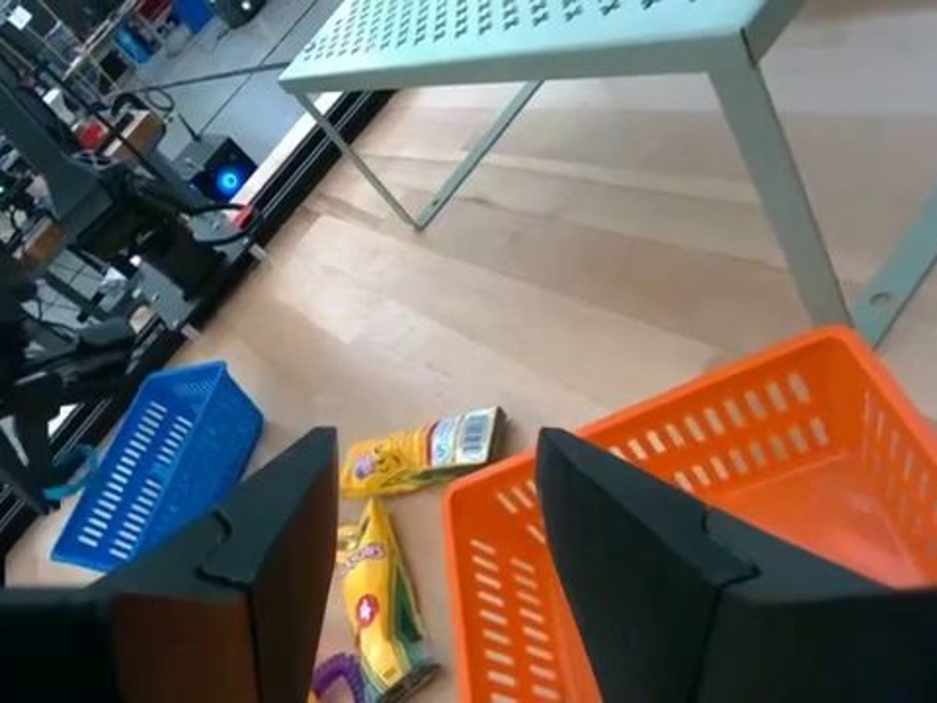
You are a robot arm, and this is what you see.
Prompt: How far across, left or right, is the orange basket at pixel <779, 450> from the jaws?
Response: Close to 13.2 cm to the right.

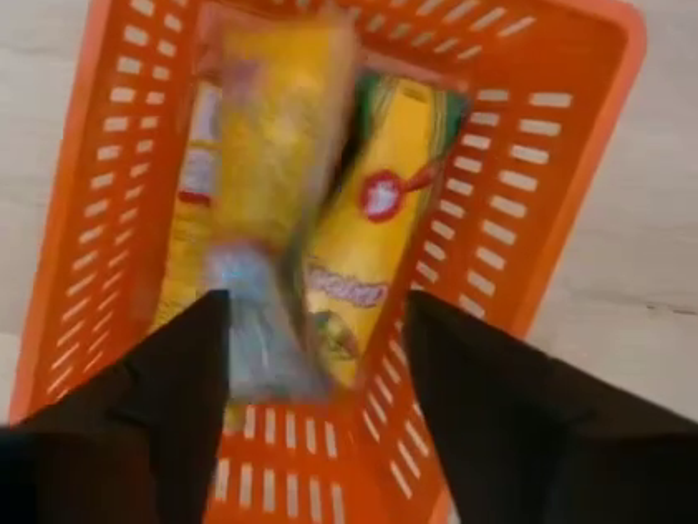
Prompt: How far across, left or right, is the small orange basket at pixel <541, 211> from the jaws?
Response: Close to 5.1 cm to the right.

